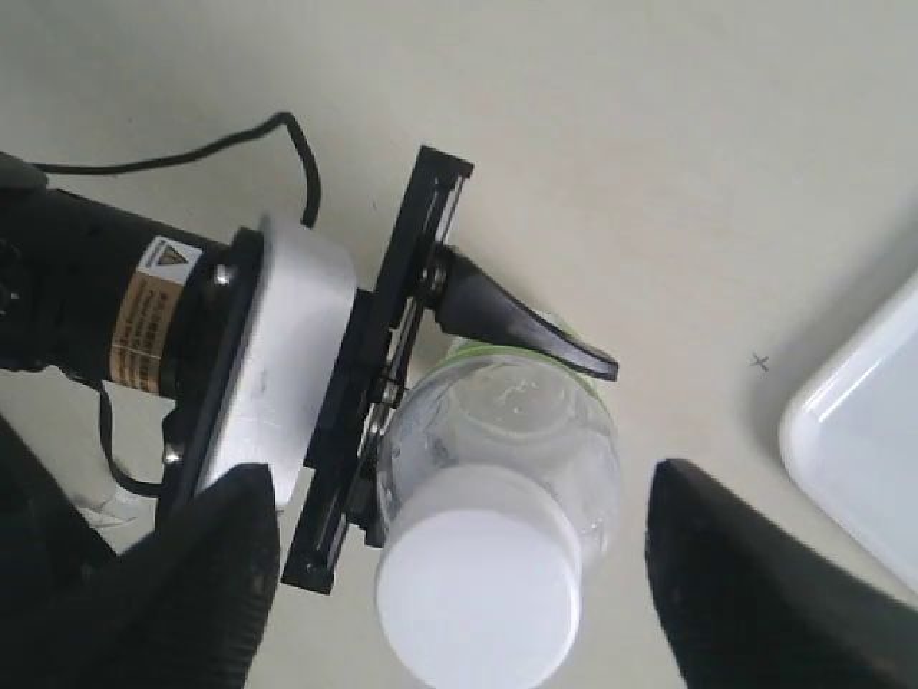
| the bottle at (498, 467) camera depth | 6 inches |
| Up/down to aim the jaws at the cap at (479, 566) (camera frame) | Down |
